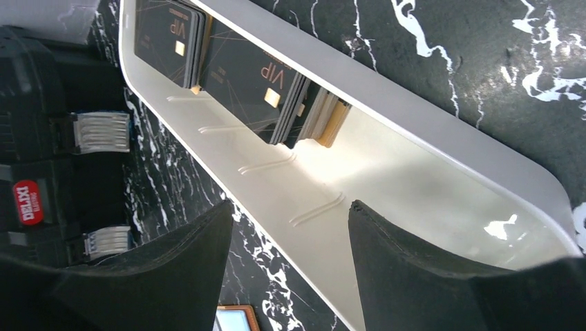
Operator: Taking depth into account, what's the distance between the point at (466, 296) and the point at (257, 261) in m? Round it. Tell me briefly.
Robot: Close to 0.30m.
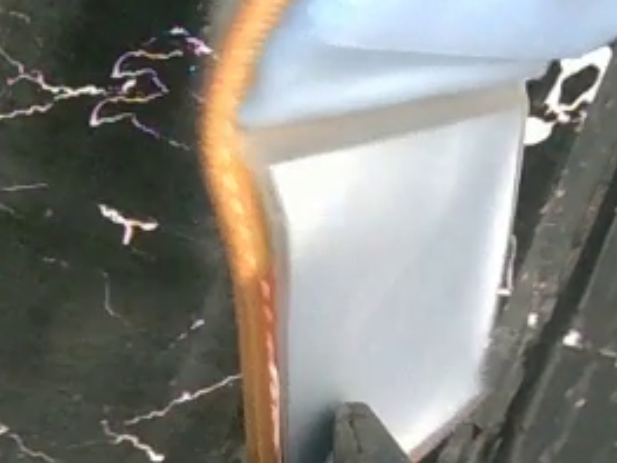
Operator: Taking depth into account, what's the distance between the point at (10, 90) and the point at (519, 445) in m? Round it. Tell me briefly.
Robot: Close to 0.21m.
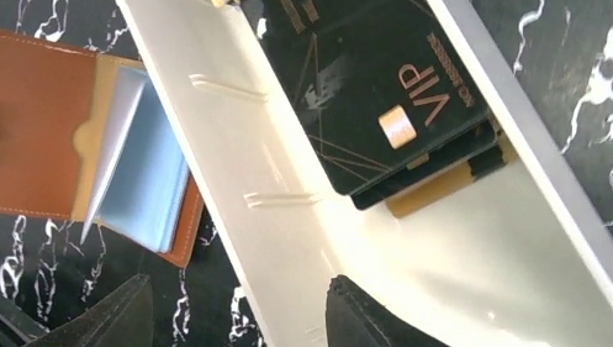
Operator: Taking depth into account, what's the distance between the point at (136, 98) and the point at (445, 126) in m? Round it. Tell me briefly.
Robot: Close to 0.20m.
